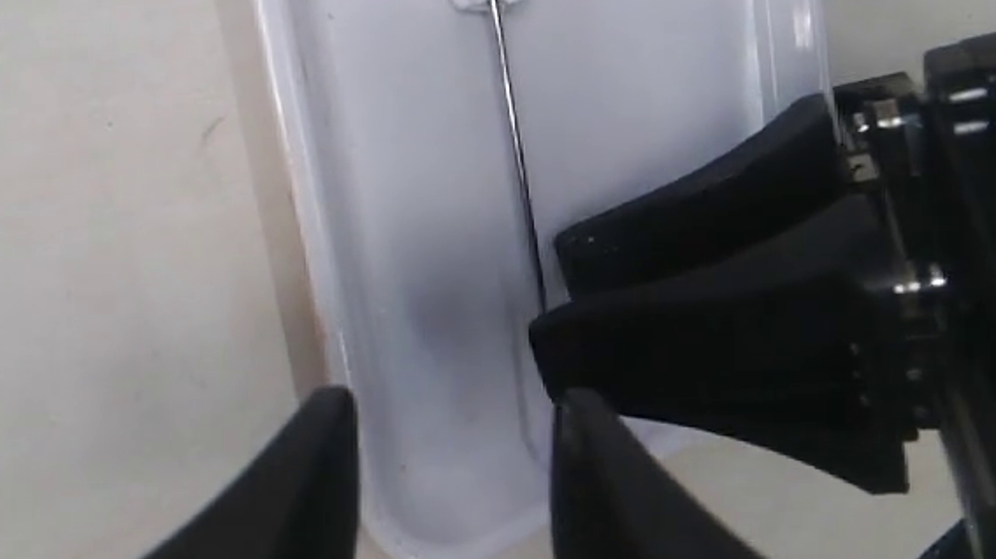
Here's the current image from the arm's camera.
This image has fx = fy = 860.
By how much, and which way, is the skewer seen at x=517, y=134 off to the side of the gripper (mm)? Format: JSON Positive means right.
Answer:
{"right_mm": 16}
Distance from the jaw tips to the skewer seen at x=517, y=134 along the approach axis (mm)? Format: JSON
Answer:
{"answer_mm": 116}
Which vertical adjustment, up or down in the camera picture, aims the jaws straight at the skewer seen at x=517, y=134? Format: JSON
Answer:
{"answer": "up"}
